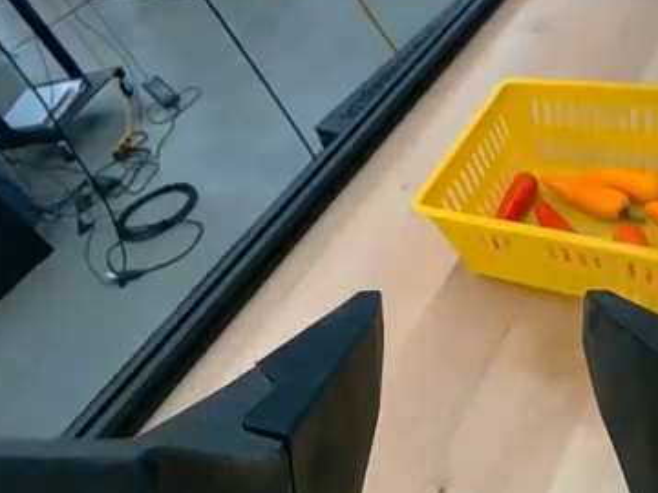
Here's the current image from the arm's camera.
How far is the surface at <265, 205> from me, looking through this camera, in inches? 77.3 inches
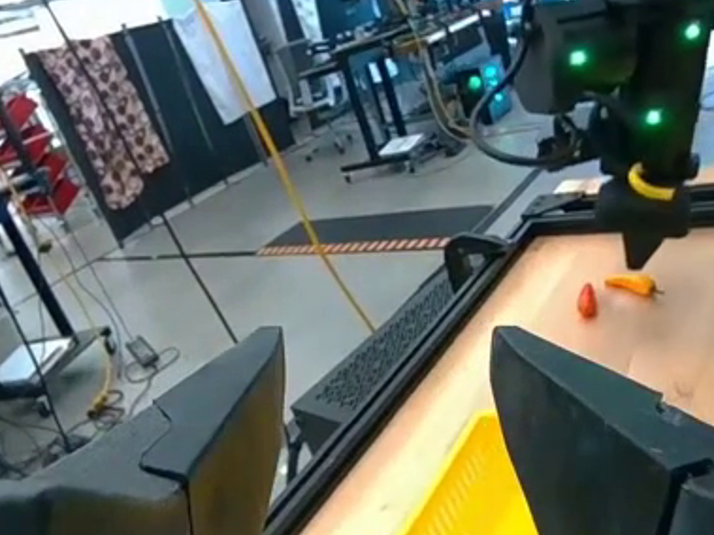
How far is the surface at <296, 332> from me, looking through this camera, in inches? 103.5 inches
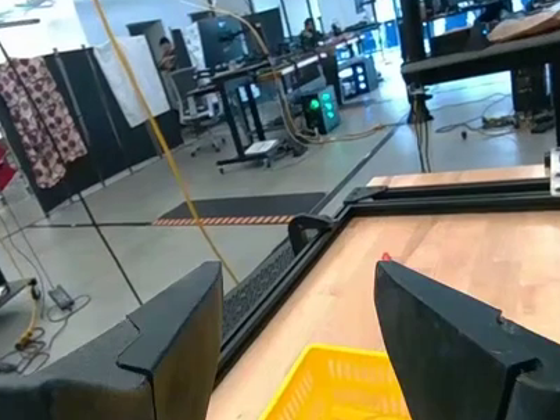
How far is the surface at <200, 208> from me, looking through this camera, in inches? 146.3 inches
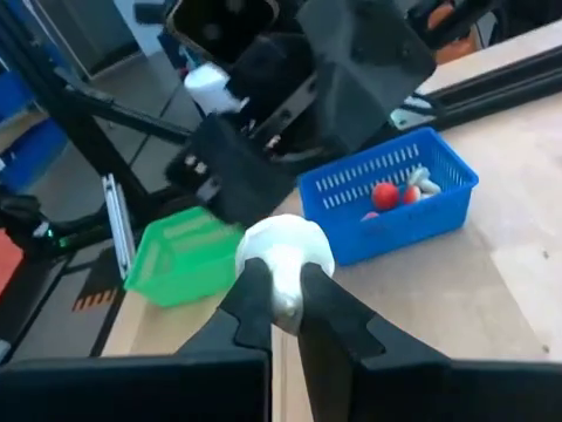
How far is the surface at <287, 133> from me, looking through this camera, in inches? 8.0 inches
